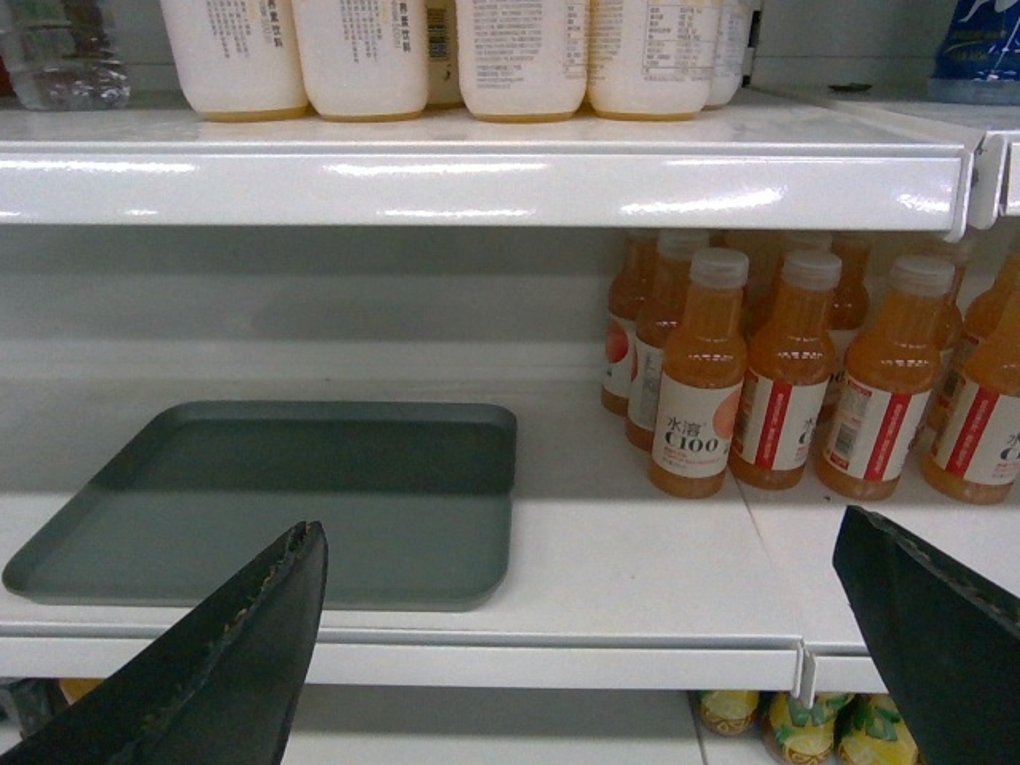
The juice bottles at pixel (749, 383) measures 62 mm across.
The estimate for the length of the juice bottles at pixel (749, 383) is 202 mm.
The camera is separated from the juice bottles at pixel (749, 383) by 505 mm.
